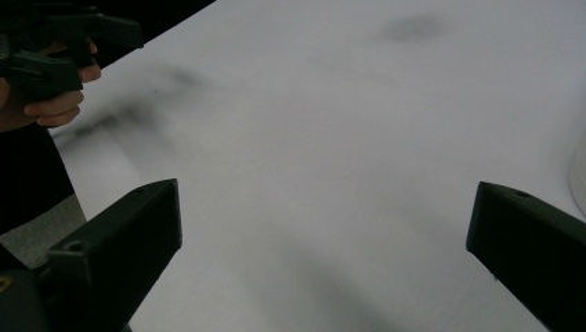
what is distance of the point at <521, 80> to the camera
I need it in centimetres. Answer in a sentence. The camera sees the point at <521, 80> at a depth of 21.2 cm.
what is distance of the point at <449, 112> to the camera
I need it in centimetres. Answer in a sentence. The camera sees the point at <449, 112> at a depth of 21.3 cm.
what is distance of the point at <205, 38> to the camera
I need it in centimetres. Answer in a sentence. The camera sees the point at <205, 38> at a depth of 44.8 cm.
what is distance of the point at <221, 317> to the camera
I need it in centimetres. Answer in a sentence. The camera sees the point at <221, 317> at a depth of 17.0 cm.
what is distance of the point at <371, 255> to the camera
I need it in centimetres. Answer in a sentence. The camera sees the point at <371, 255> at a depth of 16.6 cm.
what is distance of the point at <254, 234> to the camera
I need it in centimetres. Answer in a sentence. The camera sees the point at <254, 234> at a depth of 19.8 cm.
